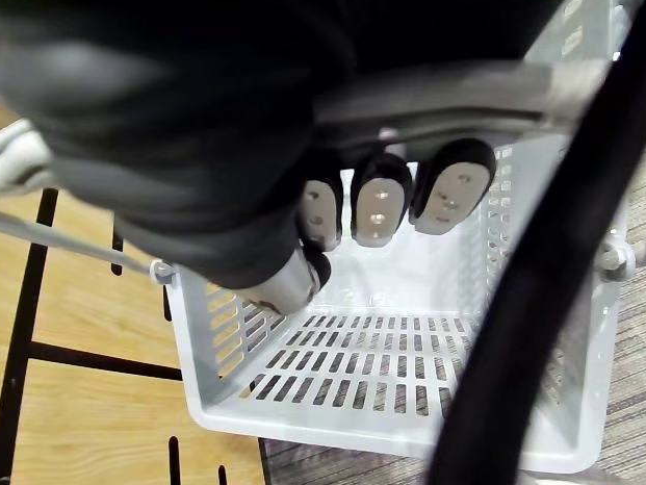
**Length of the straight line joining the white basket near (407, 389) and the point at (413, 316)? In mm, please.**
approximately 130 mm

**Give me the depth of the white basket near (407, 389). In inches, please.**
approximately 10.6 in

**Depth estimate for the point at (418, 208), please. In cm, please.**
approximately 10.4 cm

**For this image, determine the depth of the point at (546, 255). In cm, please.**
approximately 6.4 cm

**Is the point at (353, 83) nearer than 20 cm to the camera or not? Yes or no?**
yes

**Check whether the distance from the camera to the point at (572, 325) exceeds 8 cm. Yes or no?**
yes

